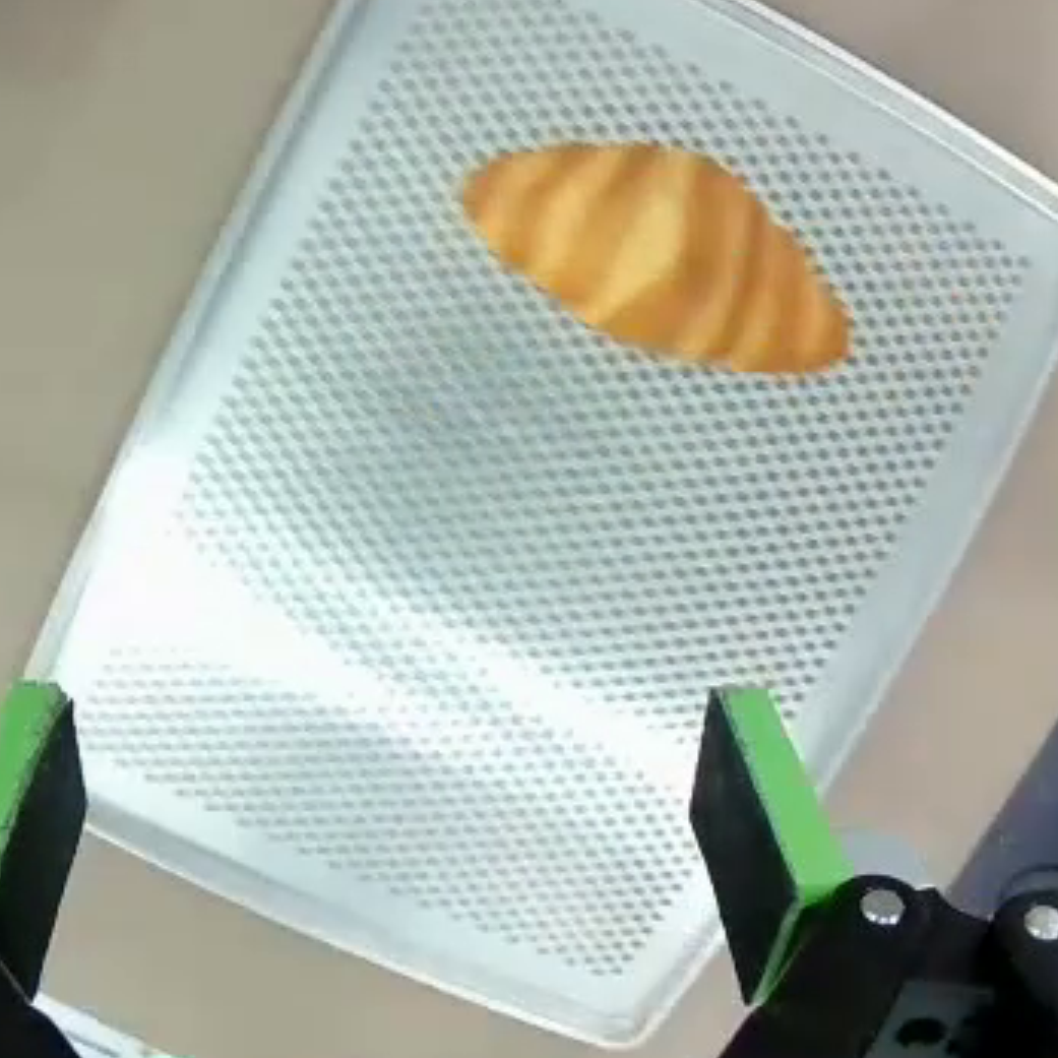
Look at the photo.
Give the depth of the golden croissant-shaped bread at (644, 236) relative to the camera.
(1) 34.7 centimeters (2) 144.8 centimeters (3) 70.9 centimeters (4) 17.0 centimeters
(1) 34.7 centimeters
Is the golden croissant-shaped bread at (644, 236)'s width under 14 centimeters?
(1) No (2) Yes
(2) Yes
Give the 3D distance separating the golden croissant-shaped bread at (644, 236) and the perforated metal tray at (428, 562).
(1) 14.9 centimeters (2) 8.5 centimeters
(1) 14.9 centimeters
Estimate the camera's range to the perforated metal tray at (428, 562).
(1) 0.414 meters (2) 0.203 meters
(1) 0.414 meters
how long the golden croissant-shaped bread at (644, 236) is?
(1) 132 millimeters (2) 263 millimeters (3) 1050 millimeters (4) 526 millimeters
(1) 132 millimeters
